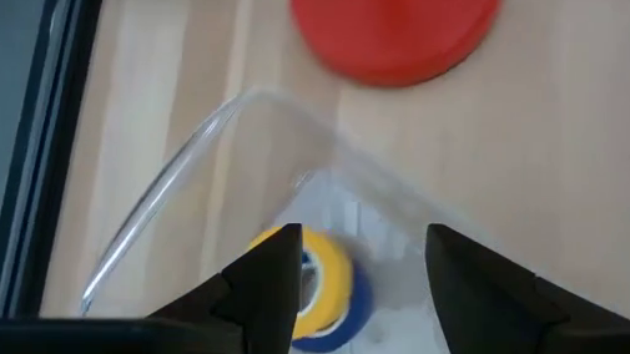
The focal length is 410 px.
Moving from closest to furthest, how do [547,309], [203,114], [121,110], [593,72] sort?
[547,309], [593,72], [203,114], [121,110]

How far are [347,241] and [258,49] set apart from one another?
0.167 m

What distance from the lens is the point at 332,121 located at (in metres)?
0.291

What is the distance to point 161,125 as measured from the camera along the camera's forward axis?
33.7 cm

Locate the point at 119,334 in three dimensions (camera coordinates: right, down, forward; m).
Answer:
(-0.017, 0.014, 0.036)

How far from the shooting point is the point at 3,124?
1676 mm

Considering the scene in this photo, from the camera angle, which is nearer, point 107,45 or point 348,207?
point 348,207

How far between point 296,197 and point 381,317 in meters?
0.098

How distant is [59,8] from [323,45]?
0.281 metres

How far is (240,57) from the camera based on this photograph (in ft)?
1.065

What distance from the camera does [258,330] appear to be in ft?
0.213

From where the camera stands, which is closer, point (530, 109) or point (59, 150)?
point (530, 109)

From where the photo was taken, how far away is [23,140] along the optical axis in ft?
1.208

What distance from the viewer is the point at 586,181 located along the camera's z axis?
0.233 meters

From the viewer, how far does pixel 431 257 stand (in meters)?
0.102

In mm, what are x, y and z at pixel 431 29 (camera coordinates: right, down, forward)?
(74, -94, 252)

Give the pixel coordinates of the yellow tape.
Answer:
[312, 278]

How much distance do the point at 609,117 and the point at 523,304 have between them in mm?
232
